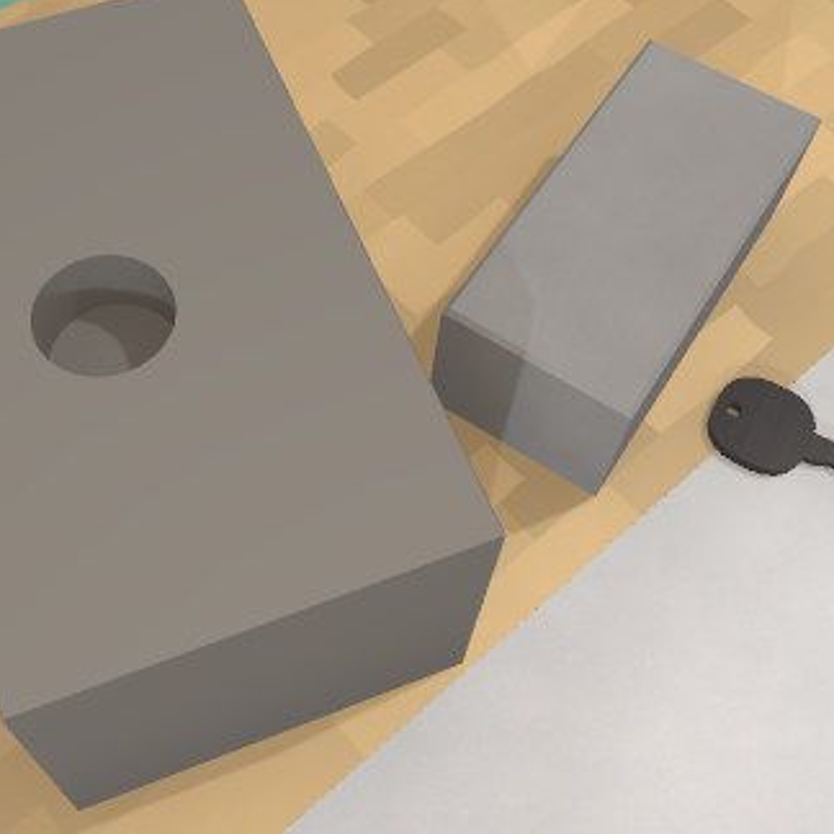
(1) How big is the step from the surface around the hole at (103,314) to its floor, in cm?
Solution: About 2 cm
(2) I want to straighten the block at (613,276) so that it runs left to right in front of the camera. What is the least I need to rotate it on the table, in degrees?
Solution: About 58°
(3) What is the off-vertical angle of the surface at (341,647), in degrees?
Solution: About 0°
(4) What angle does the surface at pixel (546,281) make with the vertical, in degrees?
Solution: About 90°
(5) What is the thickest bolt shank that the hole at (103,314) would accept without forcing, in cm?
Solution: About 3 cm
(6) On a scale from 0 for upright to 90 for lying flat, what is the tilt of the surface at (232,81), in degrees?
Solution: About 90°
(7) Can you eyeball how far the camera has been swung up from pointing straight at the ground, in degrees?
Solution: About 28°
